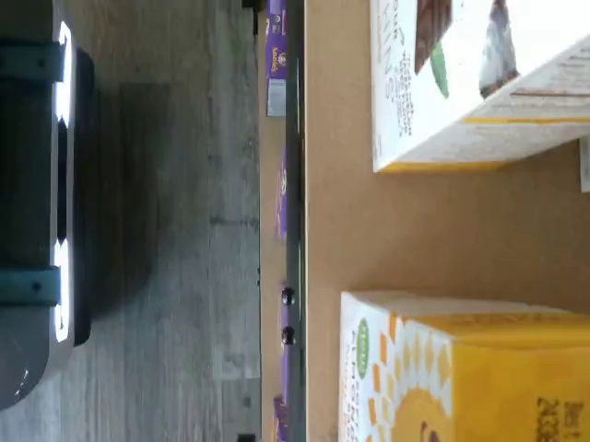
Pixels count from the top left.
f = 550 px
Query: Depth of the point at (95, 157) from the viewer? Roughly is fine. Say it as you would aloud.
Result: ninety-five centimetres
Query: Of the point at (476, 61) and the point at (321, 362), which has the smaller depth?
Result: the point at (476, 61)
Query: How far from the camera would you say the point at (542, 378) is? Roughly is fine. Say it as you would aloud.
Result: eleven centimetres
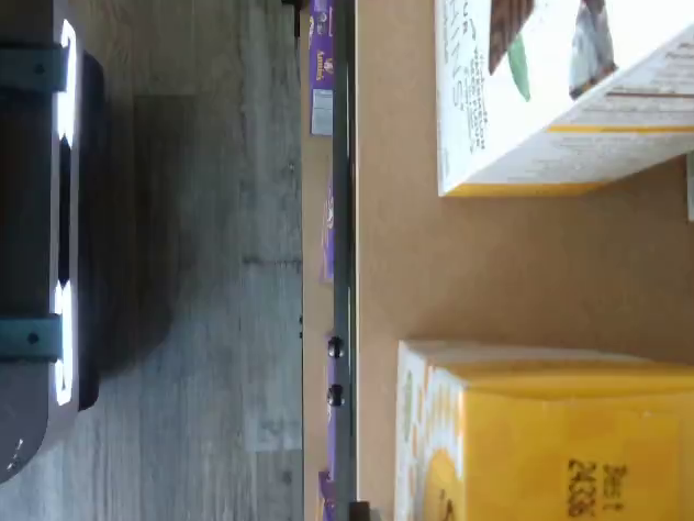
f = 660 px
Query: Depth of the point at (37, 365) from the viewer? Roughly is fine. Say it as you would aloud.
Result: fifty-eight centimetres
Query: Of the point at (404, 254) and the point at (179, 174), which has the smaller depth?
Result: the point at (404, 254)
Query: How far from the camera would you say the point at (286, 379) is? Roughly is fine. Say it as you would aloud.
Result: ninety-six centimetres
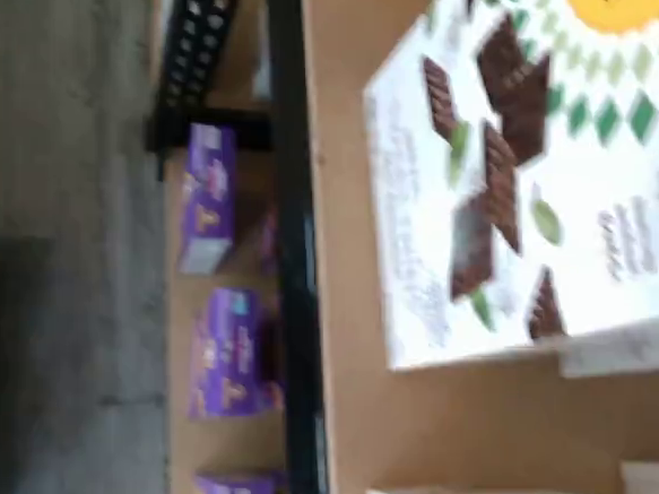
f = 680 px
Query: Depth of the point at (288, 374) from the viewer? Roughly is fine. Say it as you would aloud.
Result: thirty-six centimetres
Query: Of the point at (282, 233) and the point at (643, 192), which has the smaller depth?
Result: the point at (643, 192)
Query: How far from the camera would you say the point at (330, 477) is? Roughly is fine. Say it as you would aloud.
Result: thirty centimetres
